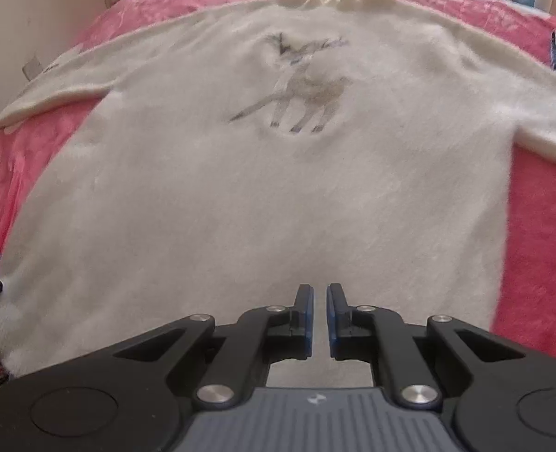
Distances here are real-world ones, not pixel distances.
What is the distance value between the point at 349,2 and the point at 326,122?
24.1cm

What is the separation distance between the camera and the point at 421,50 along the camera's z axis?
0.984 feet

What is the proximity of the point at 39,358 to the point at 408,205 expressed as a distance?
0.298 meters

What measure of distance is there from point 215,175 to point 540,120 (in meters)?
0.282

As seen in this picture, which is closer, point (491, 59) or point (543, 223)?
point (543, 223)

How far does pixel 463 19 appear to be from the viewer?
34.0cm

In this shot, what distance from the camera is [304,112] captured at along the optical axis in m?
0.279

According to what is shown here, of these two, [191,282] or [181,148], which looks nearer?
[191,282]

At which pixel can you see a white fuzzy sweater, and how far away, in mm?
[265,205], 235 mm

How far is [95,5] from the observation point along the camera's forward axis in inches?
47.34

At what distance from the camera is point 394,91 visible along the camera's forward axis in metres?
0.273

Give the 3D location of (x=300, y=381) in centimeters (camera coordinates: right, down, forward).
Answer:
(1.0, 7.5, 15.5)

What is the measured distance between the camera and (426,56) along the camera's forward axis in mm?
293

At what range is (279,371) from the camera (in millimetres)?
160

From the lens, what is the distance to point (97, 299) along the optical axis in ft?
0.732

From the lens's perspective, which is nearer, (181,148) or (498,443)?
(498,443)

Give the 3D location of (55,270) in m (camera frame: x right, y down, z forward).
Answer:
(-0.189, 0.038, 0.247)

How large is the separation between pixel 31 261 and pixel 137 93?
21.7 cm
